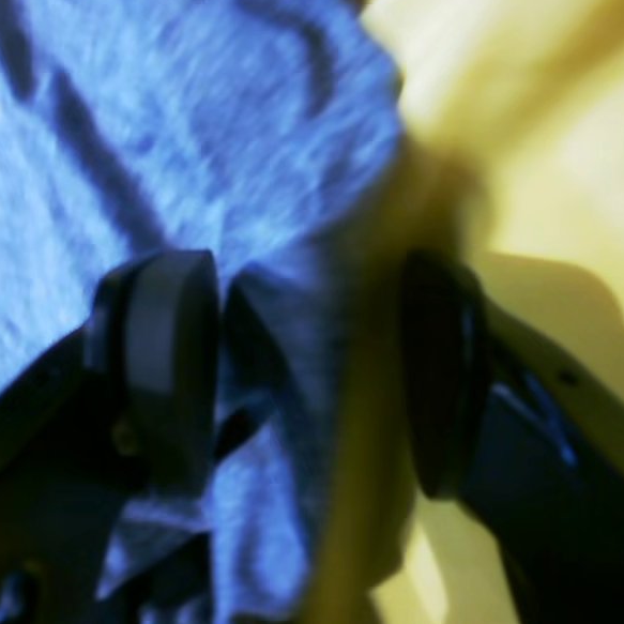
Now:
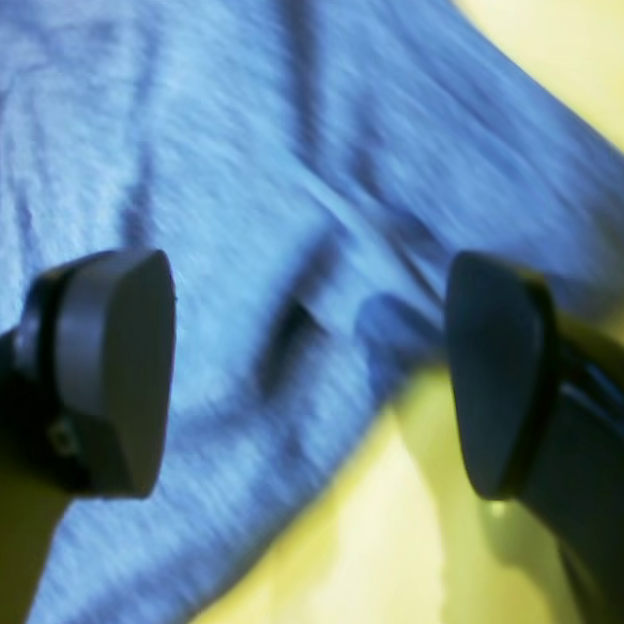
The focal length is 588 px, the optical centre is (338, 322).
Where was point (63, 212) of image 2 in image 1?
out of view
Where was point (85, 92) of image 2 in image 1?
out of view
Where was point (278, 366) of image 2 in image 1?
hidden
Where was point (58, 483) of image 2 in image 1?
on the gripper
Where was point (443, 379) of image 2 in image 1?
hidden
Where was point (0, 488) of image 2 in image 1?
on the gripper
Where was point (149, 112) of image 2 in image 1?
out of view
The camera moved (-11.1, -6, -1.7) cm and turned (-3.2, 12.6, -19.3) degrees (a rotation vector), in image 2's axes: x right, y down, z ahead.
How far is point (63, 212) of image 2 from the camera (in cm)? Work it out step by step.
In image 1: out of view, so can't triangulate
Depth ≈ 28.4 cm
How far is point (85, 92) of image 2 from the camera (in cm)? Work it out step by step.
In image 1: out of view, so can't triangulate
Depth ≈ 27.9 cm
